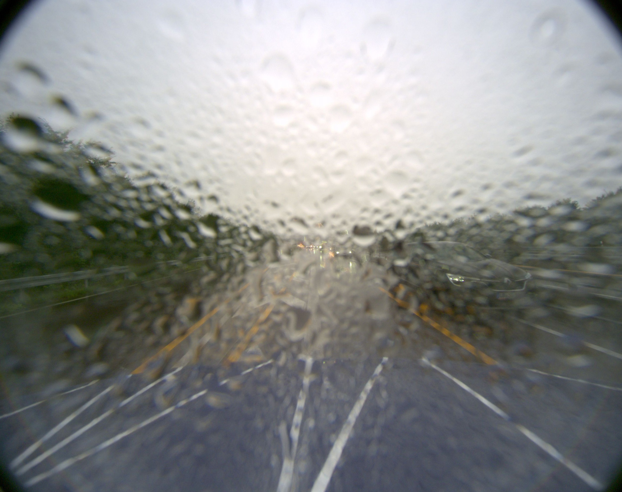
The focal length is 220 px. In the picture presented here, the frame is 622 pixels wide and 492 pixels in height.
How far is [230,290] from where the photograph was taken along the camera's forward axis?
337 inches

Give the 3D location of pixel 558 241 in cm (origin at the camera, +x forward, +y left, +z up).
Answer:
(3431, -3864, 111)

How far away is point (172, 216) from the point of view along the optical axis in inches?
821

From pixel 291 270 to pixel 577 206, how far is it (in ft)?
152

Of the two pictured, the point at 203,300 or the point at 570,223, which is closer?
the point at 203,300

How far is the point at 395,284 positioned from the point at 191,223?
2312 cm

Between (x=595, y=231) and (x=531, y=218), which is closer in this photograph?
(x=595, y=231)

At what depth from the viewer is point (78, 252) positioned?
458 inches

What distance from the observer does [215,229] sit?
33279mm

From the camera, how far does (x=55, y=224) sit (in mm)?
10681

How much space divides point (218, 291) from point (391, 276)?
21.0 ft

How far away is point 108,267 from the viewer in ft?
44.8

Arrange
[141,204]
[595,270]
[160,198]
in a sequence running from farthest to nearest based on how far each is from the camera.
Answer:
[160,198] → [141,204] → [595,270]

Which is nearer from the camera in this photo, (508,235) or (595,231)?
(595,231)

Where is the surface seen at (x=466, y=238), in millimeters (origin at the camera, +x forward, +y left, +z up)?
(54387, -38391, 2543)

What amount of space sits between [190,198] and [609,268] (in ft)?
151

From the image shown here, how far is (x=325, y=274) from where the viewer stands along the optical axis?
1197 centimetres

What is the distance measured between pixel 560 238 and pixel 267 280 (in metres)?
46.8

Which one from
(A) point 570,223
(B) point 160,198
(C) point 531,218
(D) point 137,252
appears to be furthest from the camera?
(C) point 531,218

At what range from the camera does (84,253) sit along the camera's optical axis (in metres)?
11.8

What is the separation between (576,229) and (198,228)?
55.2 meters

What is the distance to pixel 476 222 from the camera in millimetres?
50921

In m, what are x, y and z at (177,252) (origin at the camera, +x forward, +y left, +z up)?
(22.42, 13.81, -0.37)
